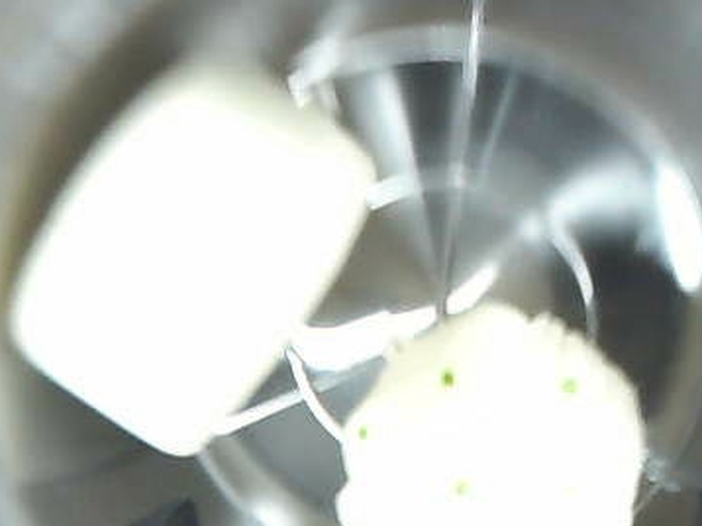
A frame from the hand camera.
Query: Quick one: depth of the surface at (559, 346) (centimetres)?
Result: That's 14.7 cm.
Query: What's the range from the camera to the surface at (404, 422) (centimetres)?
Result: Roughly 14.5 cm from the viewpoint.
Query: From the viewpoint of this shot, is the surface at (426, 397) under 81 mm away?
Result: No.
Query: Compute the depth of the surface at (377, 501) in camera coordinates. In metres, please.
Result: About 0.148 m.
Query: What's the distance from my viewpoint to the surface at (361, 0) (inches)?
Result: It's 6.3 in away.
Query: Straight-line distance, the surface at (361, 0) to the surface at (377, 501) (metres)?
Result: Just about 0.088 m.
